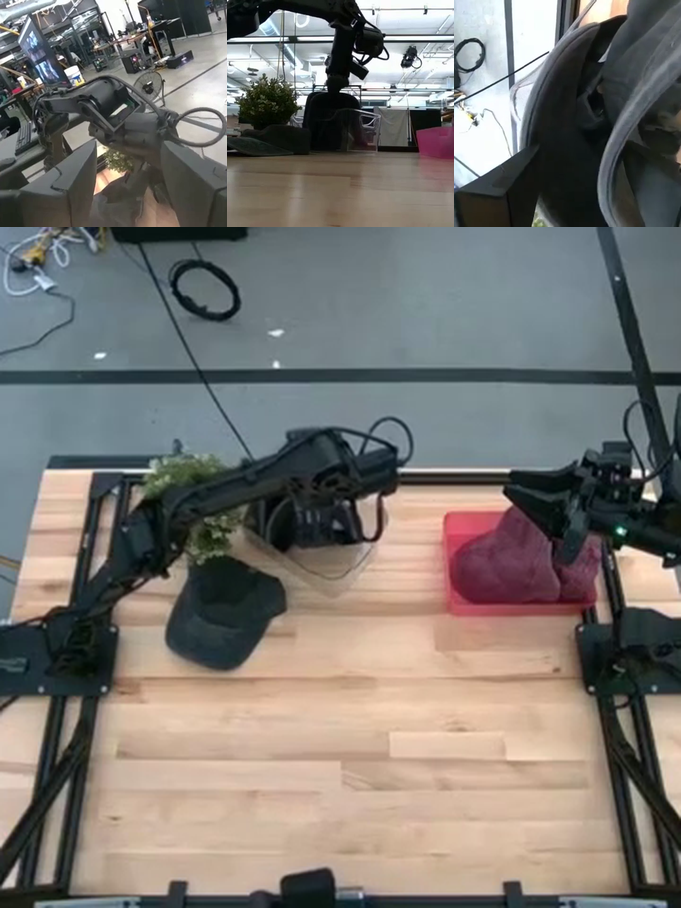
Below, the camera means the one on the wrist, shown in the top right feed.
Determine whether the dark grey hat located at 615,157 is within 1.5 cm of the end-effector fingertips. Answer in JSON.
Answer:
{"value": false}
